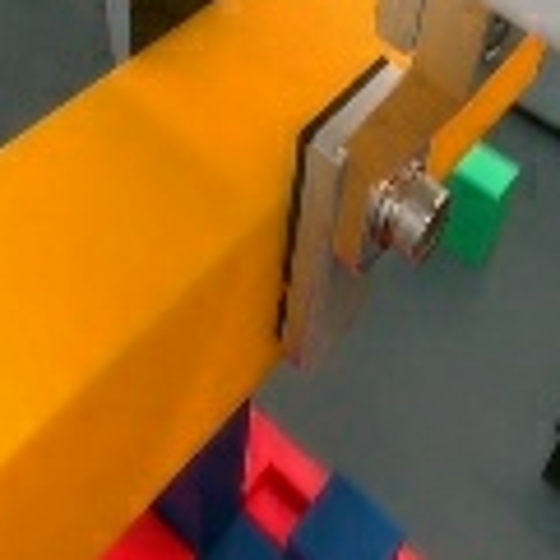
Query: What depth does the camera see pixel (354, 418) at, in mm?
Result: 418mm
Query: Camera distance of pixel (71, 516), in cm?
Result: 11.4cm
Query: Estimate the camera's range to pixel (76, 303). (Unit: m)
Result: 0.112m
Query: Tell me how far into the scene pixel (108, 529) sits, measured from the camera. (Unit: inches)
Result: 5.0in
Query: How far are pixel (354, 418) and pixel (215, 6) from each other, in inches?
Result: 11.0in
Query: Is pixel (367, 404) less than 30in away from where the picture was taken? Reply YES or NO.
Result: YES
